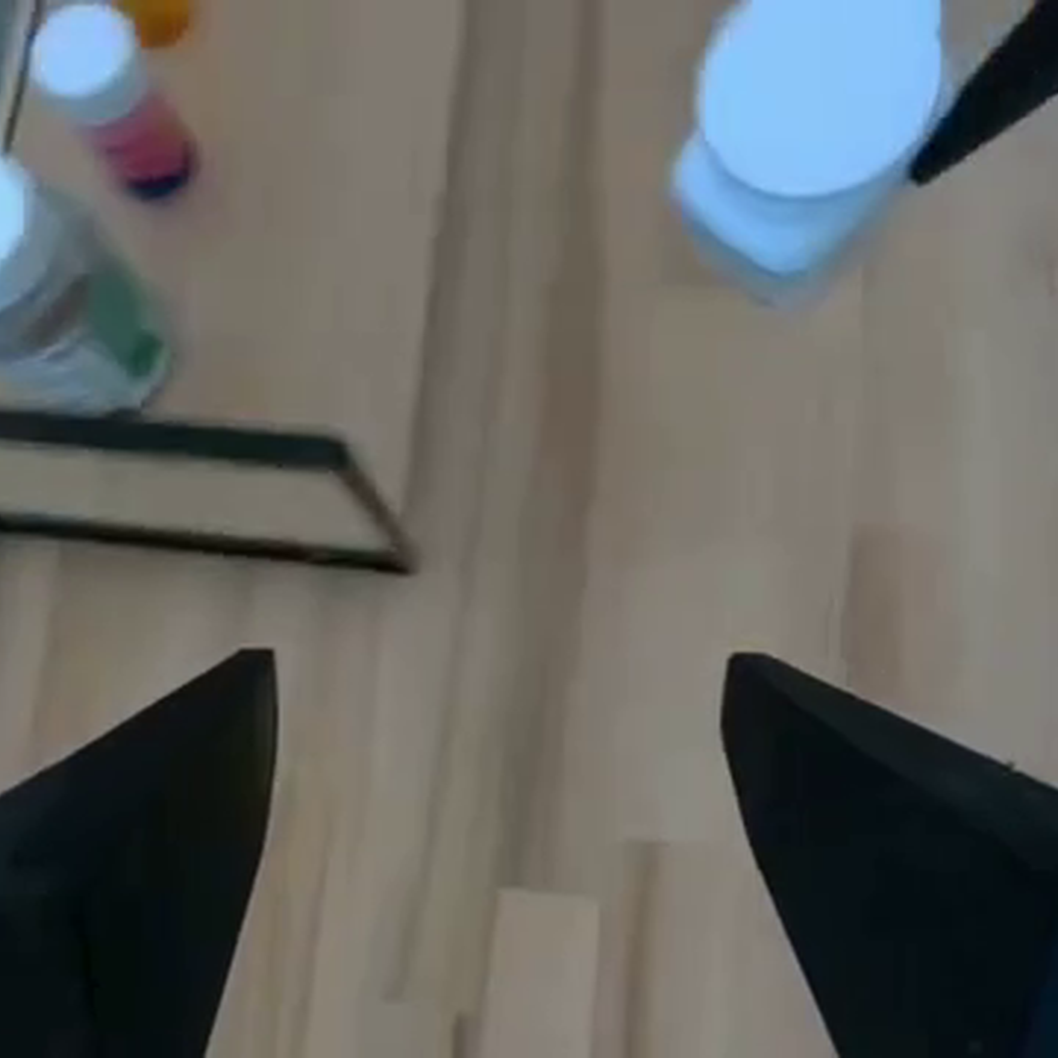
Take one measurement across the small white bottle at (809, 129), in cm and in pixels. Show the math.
Real size ≈ 4.0 cm
Edge pixels: (701, 73), (907, 180)
Size in the image = √((907 - 701)² + (180 - 73)²) = 232 px
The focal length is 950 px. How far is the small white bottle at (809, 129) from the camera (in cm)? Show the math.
Distance = focal length × real size / size in the image = 950 × 4.0 / 232 = 16.4 cm
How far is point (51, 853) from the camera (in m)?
0.062
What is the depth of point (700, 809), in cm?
38.7
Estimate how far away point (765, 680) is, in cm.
9.7
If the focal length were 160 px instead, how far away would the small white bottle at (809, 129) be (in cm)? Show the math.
Distance = focal length × real size / size in the image = 160 × 4.0 / 232 = 2.8 cm
